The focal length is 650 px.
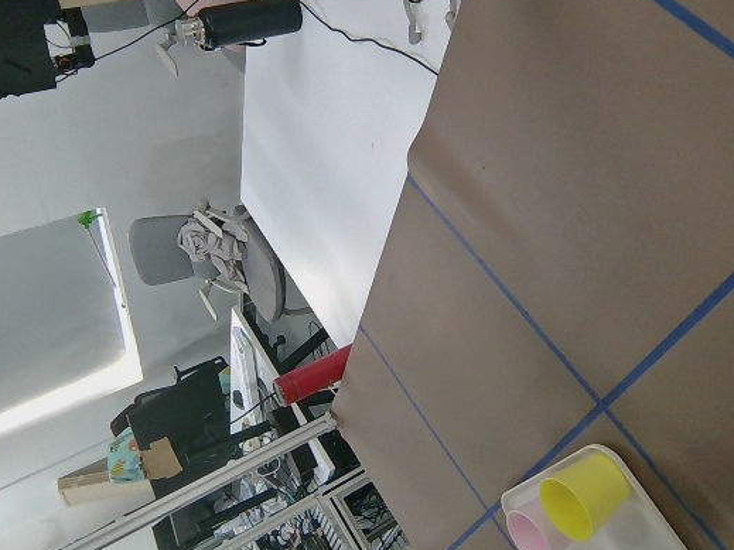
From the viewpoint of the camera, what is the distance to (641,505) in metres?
0.746

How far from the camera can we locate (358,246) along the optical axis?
4.439 feet

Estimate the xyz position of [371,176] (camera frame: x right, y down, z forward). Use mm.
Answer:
(8, -184, 1209)

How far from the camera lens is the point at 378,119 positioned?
44.23 inches

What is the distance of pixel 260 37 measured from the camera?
120.8cm

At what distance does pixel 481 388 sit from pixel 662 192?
1.480 feet

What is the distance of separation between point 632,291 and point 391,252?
45.2 centimetres

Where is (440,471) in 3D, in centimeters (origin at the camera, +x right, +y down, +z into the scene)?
(13.0, 34.7, 116.2)

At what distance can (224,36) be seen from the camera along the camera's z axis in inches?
45.71

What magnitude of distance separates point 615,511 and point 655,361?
0.635 feet

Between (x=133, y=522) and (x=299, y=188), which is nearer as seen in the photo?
(x=133, y=522)

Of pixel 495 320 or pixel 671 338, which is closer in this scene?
pixel 671 338

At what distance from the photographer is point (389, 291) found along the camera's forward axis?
42.97 inches

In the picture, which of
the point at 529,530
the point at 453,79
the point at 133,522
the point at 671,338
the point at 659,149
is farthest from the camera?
the point at 133,522

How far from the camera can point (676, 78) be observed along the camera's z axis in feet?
1.748

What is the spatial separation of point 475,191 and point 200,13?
0.659 m

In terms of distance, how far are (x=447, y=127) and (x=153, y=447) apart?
1.733m

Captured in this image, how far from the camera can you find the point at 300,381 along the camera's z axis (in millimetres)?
1389

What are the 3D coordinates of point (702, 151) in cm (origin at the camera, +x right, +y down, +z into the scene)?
(27.8, -10.2, 53.7)

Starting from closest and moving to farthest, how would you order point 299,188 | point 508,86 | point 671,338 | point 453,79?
1. point 671,338
2. point 508,86
3. point 453,79
4. point 299,188

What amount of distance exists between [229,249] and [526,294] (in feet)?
7.751

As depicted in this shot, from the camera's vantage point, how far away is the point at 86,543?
1274 millimetres
